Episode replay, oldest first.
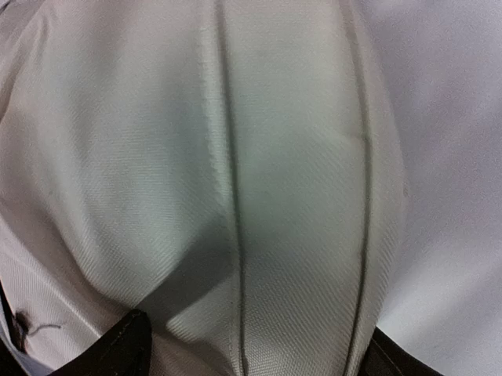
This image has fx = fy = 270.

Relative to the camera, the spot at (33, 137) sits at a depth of 10.2cm.
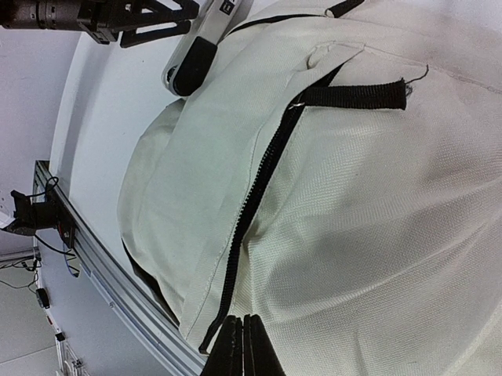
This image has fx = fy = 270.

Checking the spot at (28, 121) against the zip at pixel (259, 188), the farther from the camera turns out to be the spot at (28, 121).
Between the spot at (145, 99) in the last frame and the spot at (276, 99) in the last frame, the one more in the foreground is the spot at (276, 99) in the last frame.
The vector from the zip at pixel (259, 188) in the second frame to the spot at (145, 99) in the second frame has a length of 31.2cm.
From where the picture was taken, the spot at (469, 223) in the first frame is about 11.7cm away.
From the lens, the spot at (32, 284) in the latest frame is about 74.0cm away.
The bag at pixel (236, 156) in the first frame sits 9.6cm from the camera.
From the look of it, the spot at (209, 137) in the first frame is 9.5cm from the camera.
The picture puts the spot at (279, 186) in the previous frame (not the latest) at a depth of 9.4cm.
